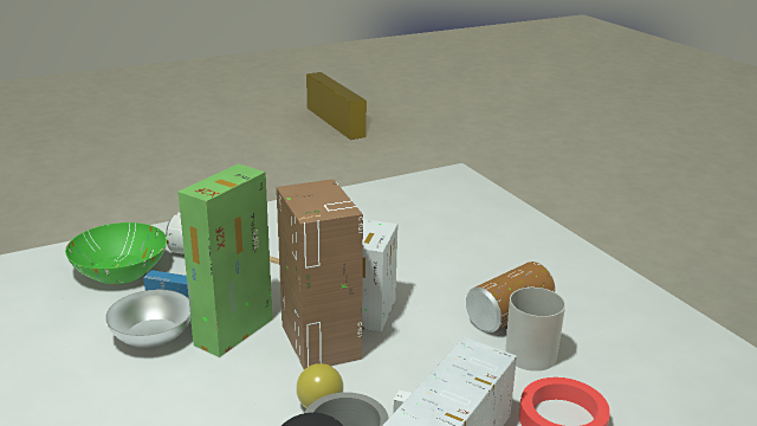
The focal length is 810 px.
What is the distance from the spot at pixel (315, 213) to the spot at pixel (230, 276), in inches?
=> 6.1 inches
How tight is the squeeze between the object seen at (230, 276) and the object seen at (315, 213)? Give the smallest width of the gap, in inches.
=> 0.8 inches
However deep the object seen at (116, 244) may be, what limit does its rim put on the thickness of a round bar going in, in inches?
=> 5.7 inches
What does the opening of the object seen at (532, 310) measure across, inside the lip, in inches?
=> 2.6 inches
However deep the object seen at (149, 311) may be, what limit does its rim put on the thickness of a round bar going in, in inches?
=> 4.3 inches
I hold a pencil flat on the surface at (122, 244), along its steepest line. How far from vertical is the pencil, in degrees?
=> 42 degrees
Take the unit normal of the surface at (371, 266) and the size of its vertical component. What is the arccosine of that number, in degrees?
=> 90 degrees
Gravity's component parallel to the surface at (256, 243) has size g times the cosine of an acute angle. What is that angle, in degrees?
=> 0 degrees
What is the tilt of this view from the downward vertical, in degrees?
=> 64 degrees
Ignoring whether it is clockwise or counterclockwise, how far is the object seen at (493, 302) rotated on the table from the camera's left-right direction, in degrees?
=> 40 degrees
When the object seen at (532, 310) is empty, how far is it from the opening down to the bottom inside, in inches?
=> 3.0 inches
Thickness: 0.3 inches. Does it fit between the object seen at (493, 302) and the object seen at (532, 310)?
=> yes
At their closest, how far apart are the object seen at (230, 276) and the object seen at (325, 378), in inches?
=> 5.5 inches
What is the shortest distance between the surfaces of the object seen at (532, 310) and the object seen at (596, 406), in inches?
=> 1.7 inches
